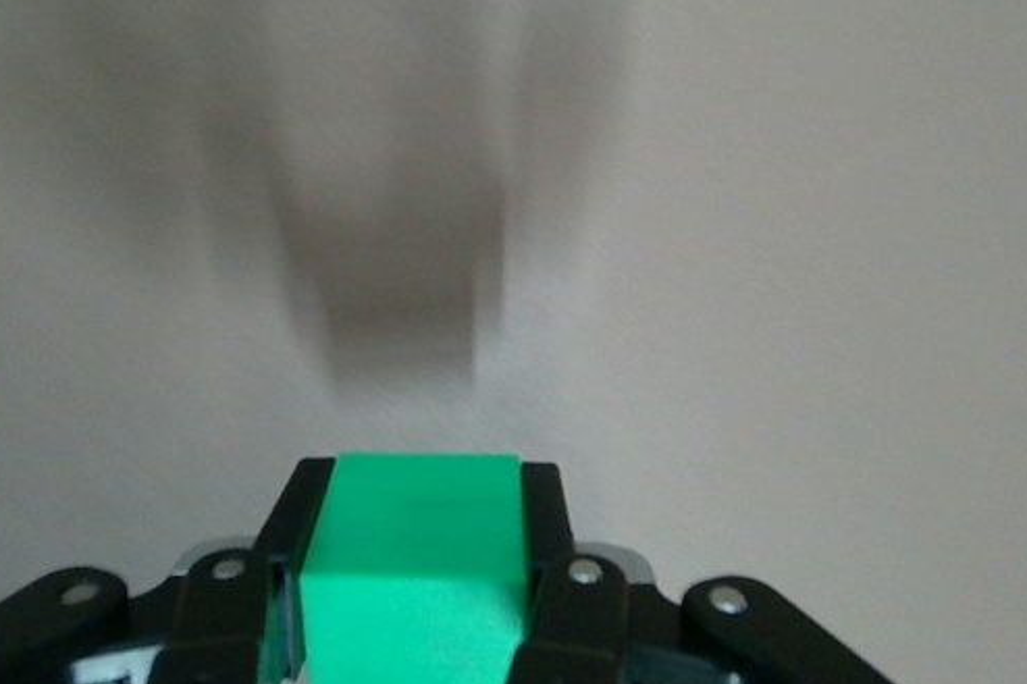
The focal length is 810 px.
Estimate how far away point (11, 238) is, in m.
0.180
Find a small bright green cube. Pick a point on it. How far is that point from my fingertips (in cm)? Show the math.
Where the fingertips would meet: pixel (427, 542), depth ≈ 16.4 cm
Small bright green cube: pixel (414, 581), depth ≈ 12.1 cm
Ahead = object depth − fingertip depth = 12.1 − 16.4 = -4.3 cm
Right of the fingertips ≈ 0.1 cm
Down from the fingertips ≈ -1.0 cm
Distance = √(ahead² + right² + down²) = √((-4.3)² + 0.1² + (-1.0)²) = 4.4 cm
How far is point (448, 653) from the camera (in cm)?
12.4
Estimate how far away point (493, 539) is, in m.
0.129
